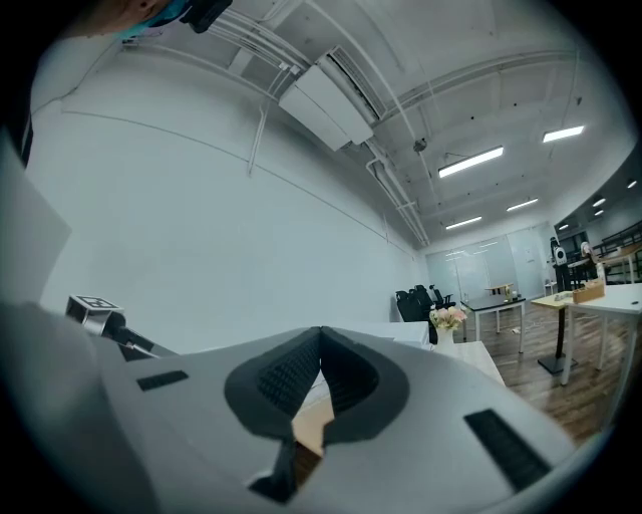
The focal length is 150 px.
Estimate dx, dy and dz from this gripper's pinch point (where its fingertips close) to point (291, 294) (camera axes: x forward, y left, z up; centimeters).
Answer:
(89.3, 19.7, -21.6)

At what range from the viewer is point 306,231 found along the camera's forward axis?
4.082ft

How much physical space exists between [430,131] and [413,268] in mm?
3569

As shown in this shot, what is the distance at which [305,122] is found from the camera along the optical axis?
126.8 cm

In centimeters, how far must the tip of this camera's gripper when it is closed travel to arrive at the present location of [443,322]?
67.0

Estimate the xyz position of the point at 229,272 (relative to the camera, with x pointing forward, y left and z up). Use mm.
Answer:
(738, 494, -94)

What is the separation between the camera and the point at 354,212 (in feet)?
6.559

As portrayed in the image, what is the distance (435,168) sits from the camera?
2.667m

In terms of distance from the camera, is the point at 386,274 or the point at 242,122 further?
the point at 386,274

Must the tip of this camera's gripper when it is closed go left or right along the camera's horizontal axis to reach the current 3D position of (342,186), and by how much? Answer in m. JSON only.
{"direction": "right", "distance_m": 0.294}

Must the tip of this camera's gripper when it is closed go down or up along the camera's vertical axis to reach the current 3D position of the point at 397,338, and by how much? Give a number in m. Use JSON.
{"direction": "down", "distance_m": 0.235}

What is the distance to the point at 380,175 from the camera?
6.414ft

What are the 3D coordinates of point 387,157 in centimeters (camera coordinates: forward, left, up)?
(195.5, -100.4, 148.4)

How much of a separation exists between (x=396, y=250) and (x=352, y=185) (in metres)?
1.777

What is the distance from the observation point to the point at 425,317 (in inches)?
99.74

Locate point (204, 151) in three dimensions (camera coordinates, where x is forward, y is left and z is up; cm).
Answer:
(71.8, 75.8, 67.3)

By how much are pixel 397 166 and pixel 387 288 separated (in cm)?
247.6

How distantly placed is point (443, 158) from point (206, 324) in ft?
13.941

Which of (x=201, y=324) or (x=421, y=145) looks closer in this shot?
(x=201, y=324)

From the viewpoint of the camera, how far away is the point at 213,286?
66.1 cm

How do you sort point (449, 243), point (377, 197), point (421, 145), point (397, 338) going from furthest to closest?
point (449, 243) → point (377, 197) → point (421, 145) → point (397, 338)

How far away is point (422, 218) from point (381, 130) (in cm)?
387.4

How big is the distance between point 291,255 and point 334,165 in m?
1.602

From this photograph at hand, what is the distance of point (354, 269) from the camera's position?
165.9 cm

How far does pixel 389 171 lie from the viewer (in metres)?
1.865

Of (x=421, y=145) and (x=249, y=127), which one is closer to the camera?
(x=249, y=127)

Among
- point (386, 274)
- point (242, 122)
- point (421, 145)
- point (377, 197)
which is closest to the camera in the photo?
point (242, 122)
